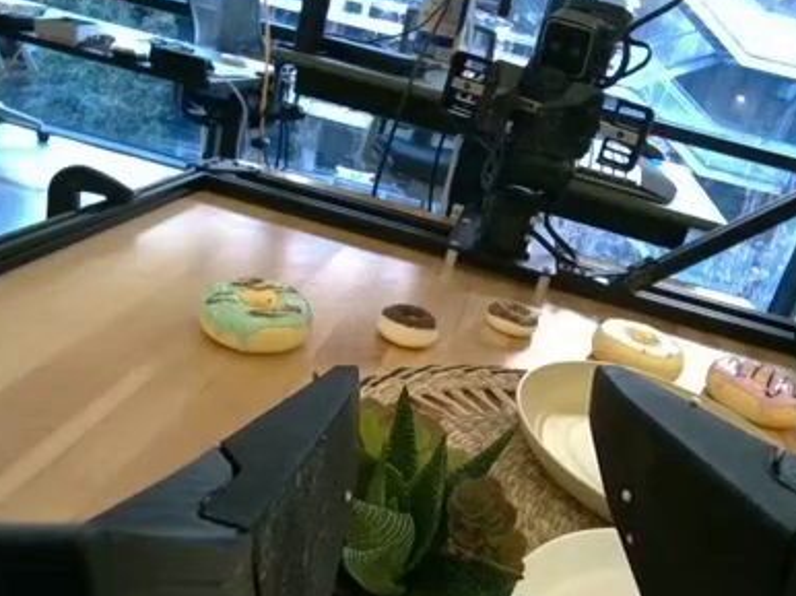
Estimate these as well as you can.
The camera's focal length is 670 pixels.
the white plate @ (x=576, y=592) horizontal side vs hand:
Right
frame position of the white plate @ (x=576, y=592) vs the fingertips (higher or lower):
Lower
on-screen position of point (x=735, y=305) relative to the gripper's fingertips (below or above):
Above
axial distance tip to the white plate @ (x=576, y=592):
15 centimetres
